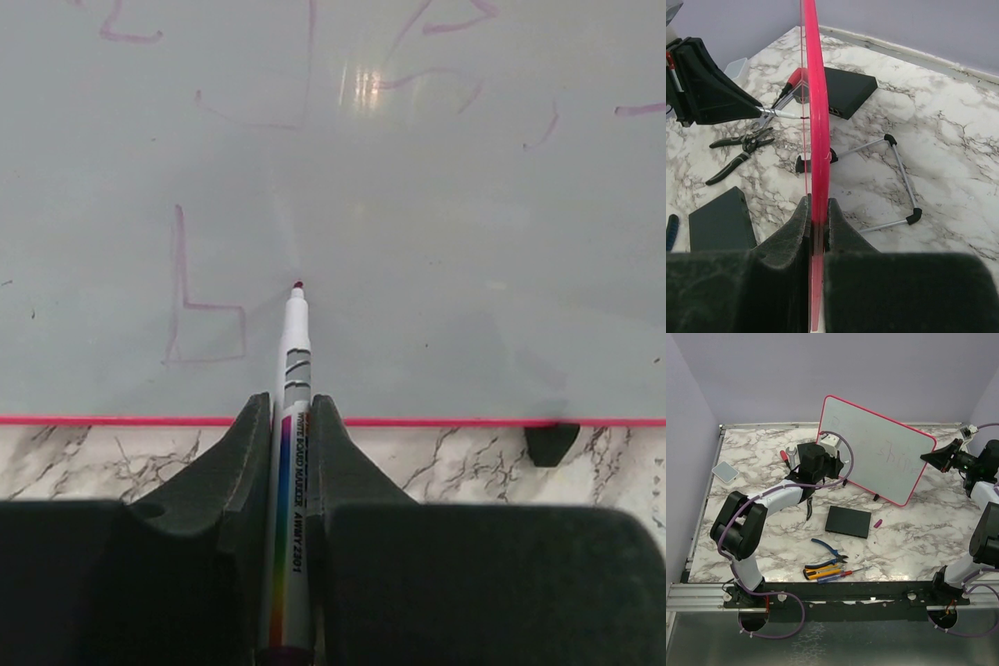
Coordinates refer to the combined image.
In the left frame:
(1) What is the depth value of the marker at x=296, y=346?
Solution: approx. 16.4 centimeters
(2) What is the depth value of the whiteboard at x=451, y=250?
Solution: approx. 20.1 centimeters
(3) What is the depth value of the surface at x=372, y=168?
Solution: approx. 17.2 centimeters
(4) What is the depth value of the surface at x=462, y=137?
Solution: approx. 16.7 centimeters
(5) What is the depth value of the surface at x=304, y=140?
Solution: approx. 16.2 centimeters
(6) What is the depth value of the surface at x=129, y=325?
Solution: approx. 20.8 centimeters
